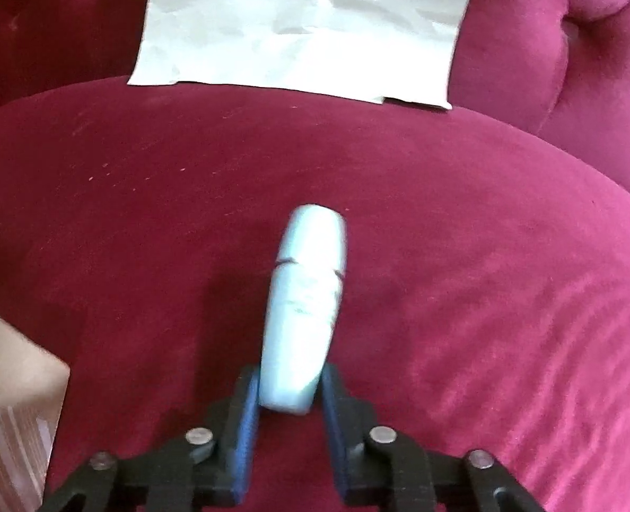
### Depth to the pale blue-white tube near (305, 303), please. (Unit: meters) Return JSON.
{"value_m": 0.115}

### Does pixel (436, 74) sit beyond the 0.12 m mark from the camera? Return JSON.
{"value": true}

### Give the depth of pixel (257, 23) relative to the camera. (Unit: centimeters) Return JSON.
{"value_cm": 24.7}

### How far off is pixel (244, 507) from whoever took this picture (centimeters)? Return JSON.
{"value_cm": 9.4}

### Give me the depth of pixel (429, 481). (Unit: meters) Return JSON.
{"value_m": 0.057}

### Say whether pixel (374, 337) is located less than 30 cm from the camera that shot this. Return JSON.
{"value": true}

